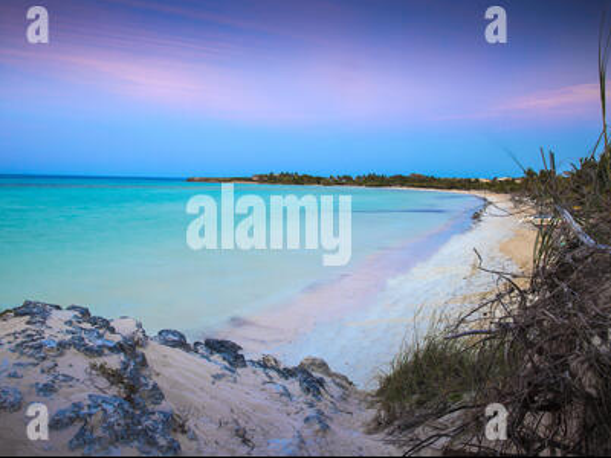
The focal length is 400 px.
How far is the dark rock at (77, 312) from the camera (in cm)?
302.9
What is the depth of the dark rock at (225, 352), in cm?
344.3
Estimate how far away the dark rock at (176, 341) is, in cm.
338.4
